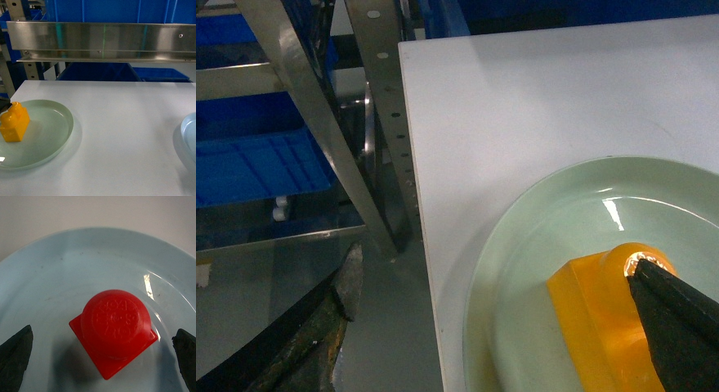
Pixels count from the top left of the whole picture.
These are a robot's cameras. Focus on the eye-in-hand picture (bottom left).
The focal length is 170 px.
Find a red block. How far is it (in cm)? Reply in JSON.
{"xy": [114, 330], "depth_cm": 7.3}
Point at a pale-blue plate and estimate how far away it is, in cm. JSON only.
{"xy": [33, 282], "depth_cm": 13.0}
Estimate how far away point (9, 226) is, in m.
0.170
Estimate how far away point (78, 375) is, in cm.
10.4
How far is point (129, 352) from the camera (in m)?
0.070
